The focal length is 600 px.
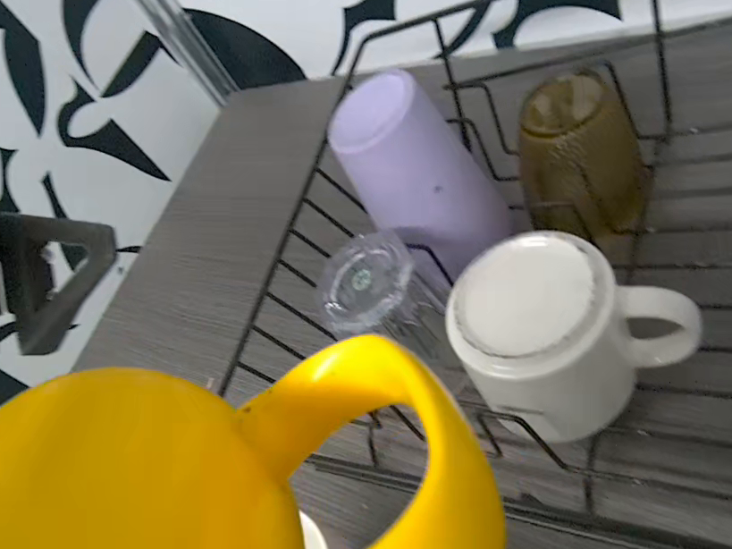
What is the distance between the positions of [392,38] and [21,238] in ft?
1.69

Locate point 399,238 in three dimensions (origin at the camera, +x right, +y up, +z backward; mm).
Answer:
(17, 18, -373)

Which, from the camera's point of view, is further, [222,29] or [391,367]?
[222,29]

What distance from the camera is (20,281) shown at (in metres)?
0.28

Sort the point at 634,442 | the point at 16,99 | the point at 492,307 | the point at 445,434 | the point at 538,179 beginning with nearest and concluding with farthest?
the point at 445,434 < the point at 492,307 < the point at 634,442 < the point at 538,179 < the point at 16,99

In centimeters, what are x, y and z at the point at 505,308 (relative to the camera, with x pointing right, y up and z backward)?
(6.9, -1.8, -31.5)

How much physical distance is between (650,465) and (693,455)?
21 millimetres

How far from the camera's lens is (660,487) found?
0.33 m

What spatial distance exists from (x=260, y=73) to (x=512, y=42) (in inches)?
14.32

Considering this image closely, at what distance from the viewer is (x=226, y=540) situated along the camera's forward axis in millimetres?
72

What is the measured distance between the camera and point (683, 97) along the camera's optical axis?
0.48m

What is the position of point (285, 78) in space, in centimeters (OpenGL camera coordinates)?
(-11.6, 24.1, -84.4)

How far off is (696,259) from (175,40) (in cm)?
70.0

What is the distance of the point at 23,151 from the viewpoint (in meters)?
0.71

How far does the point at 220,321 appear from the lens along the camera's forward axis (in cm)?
60.2

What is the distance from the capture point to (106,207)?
2.601 feet

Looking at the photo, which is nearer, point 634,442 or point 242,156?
point 634,442

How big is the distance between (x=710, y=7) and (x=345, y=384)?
1.843 feet

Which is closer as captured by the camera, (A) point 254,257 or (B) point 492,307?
(B) point 492,307

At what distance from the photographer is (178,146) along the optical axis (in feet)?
2.87

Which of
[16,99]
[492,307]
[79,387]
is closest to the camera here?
[79,387]

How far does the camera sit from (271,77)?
0.85 meters

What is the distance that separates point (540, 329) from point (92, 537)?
26.3cm
